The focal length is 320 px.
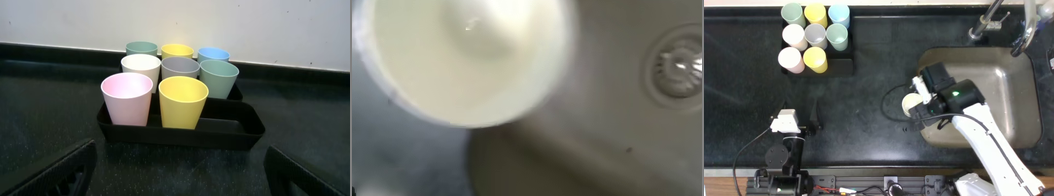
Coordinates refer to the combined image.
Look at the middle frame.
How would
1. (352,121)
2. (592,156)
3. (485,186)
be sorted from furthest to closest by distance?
1. (592,156)
2. (485,186)
3. (352,121)

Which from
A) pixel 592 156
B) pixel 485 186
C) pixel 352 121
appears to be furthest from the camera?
pixel 592 156

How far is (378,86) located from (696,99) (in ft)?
0.915

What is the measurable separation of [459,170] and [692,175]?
244 millimetres

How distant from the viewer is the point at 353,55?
0.196 metres

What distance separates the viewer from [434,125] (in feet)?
0.701

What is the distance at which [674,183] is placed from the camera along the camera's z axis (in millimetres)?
333

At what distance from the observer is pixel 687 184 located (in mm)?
335

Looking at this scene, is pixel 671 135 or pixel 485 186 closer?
pixel 485 186

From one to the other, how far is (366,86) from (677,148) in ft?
0.939

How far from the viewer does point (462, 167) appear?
224mm

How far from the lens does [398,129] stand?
21.3cm

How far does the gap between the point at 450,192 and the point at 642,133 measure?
7.53 inches

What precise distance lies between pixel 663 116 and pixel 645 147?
0.116ft

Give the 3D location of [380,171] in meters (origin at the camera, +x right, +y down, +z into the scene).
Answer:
(-0.104, 0.052, 0.221)

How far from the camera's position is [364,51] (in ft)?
0.641

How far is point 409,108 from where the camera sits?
0.686 feet

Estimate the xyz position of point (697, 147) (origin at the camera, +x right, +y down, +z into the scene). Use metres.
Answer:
(0.170, 0.049, 0.324)

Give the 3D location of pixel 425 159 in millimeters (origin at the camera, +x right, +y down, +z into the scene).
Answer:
(-72, 44, 221)

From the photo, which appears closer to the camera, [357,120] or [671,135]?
[357,120]

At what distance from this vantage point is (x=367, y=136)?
213mm

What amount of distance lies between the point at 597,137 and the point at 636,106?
47 millimetres

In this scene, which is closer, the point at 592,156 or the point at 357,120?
the point at 357,120
